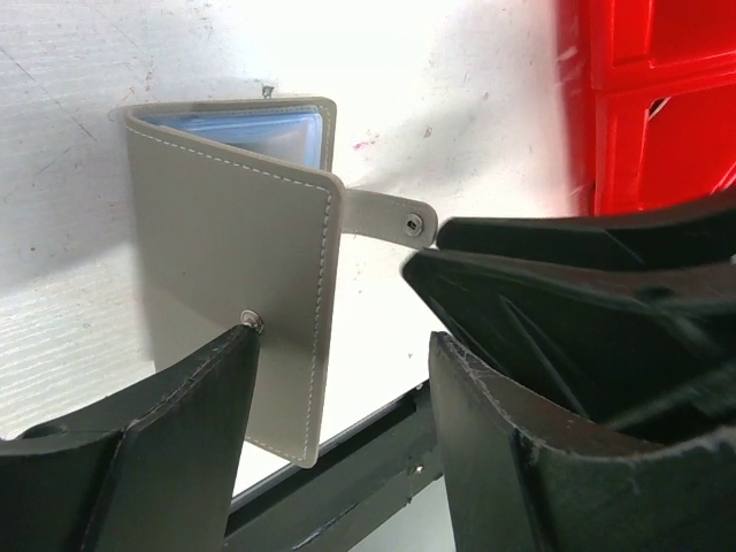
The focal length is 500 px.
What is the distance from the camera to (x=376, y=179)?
0.781 feet

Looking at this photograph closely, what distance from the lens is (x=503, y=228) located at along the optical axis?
0.189 m

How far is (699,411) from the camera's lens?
0.129 m

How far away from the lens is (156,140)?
0.482 ft

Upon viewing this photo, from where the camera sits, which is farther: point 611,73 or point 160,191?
point 611,73

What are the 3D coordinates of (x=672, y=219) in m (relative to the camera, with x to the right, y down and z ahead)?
(0.101, -0.019, 0.166)

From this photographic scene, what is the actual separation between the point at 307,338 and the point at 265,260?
2.6 cm

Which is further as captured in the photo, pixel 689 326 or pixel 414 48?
pixel 414 48

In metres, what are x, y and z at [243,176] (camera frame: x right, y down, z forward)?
(-0.033, -0.027, 0.133)

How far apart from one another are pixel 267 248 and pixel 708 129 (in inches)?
14.98

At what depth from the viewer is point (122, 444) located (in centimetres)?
6.7

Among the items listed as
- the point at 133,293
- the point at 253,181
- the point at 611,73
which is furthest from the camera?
the point at 611,73

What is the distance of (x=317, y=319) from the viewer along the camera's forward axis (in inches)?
5.52

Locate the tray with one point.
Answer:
(677,105)

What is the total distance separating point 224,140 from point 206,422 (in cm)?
10.7

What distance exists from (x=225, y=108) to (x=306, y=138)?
36 mm

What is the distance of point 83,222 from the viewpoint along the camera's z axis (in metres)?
0.157

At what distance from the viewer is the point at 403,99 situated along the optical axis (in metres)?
0.225
